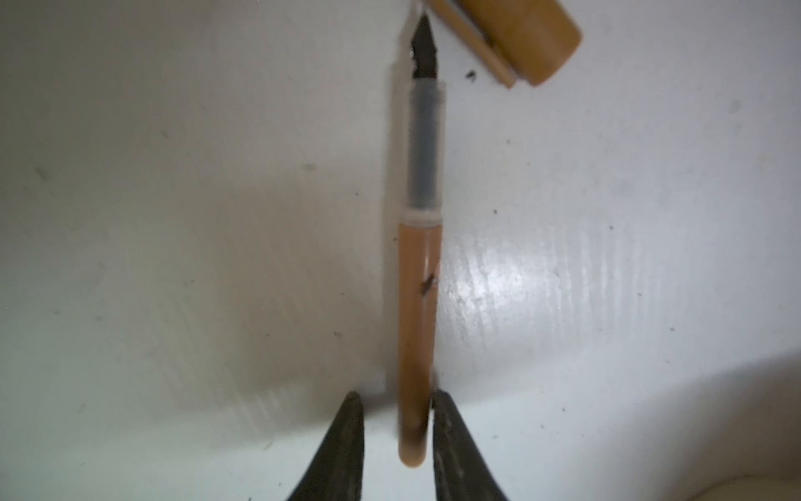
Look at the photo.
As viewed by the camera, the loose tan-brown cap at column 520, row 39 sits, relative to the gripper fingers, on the right.
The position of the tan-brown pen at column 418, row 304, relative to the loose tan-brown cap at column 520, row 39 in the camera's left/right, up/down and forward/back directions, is 2.1 centimetres left, 5.7 centimetres down and 1.9 centimetres forward.
